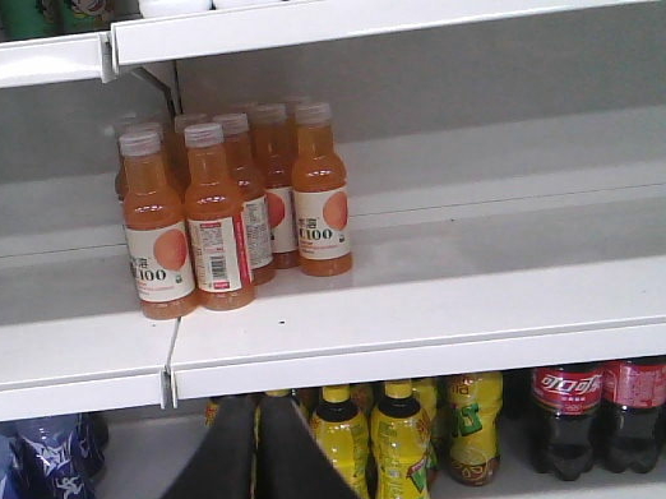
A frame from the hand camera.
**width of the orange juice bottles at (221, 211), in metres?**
approx. 0.058 metres

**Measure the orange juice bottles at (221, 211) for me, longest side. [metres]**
approx. 0.199 metres

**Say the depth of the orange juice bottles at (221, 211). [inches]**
approx. 25.8 inches

